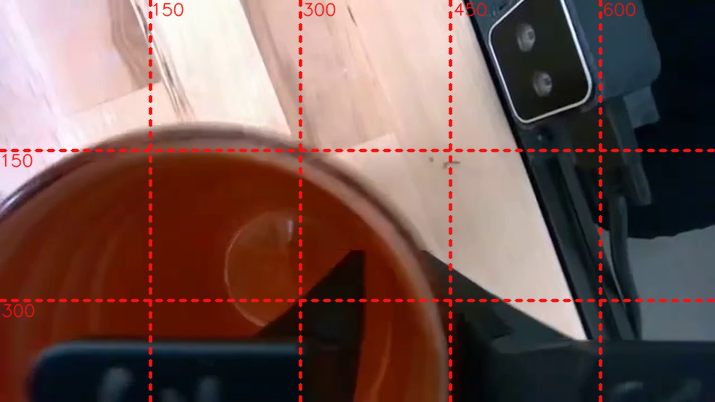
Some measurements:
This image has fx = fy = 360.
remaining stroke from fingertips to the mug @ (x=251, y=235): 4.0 centimeters
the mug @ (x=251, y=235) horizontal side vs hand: Left
